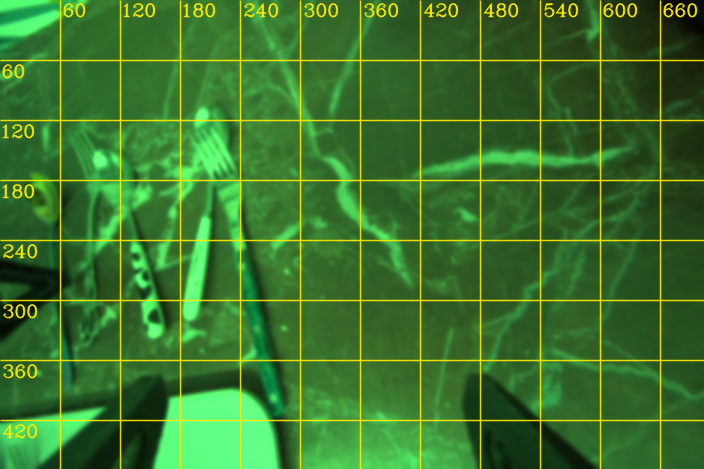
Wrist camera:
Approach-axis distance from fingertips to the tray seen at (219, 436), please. 0.080 m
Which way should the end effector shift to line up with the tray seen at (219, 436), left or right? Left
